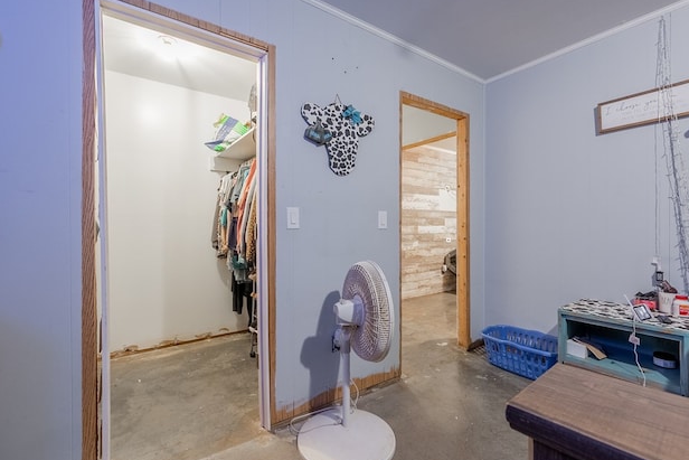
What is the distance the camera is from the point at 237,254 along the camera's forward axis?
2.56 meters

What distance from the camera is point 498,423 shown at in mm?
1732

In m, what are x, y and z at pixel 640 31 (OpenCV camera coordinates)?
(1.80, -1.21, 1.99)

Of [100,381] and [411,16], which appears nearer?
[100,381]

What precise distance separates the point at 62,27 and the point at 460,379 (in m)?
2.80

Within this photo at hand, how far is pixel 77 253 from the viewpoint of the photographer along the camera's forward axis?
4.05 feet

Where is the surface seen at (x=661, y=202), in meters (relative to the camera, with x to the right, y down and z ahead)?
(1.87, -0.16, 1.92)

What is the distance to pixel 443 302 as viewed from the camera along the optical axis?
14.7ft

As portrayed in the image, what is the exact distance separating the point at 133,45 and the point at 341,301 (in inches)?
91.1

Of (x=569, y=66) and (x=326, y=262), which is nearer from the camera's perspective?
(x=326, y=262)

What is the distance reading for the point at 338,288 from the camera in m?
1.92

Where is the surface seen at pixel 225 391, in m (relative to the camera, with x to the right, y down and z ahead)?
(-0.78, 1.05, 2.07)

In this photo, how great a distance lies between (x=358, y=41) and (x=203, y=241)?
7.18 ft

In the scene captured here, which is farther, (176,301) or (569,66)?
(176,301)

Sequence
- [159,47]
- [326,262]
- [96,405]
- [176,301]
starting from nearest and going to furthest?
[96,405], [326,262], [159,47], [176,301]

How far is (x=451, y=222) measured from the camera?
5399mm

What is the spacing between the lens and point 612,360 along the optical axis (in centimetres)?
185

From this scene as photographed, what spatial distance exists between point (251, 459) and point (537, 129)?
283 centimetres

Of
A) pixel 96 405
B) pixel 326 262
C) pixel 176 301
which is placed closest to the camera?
pixel 96 405

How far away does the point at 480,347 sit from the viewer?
2.75 metres

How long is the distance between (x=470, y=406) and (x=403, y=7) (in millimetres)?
2355

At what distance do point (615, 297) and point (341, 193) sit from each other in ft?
6.22

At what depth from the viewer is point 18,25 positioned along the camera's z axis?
1.14 m
